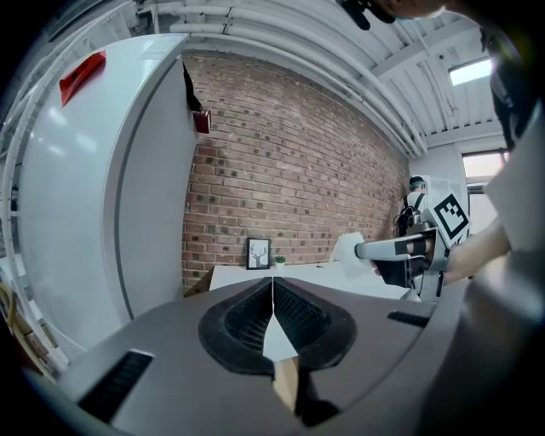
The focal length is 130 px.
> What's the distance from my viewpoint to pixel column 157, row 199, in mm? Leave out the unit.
323
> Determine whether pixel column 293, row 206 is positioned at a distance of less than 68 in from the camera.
yes
